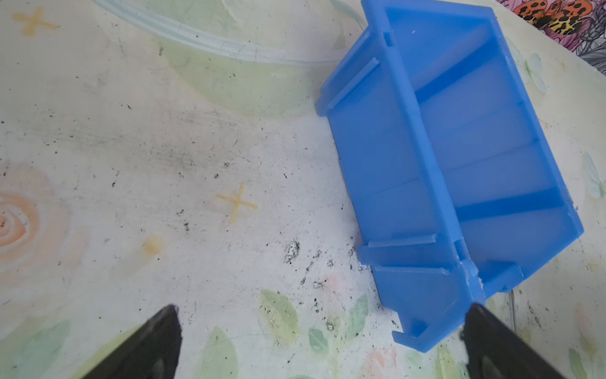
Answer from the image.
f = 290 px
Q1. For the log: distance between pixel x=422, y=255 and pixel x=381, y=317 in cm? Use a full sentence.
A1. The 3D distance between pixel x=422, y=255 and pixel x=381, y=317 comes to 10.1 cm.

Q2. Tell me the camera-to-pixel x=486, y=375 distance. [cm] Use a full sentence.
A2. Pixel x=486, y=375 has a depth from the camera of 8.8 cm.

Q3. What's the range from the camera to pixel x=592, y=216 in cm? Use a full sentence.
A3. The range from the camera to pixel x=592, y=216 is 44.8 cm.

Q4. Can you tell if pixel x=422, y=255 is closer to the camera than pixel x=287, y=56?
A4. Yes

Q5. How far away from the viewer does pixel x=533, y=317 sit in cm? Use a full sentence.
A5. Pixel x=533, y=317 appears at a camera distance of 34.6 cm.

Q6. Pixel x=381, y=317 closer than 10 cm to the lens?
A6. No

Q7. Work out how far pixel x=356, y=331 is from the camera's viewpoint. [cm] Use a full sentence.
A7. In this image, the depth of pixel x=356, y=331 is roughly 25.9 cm.

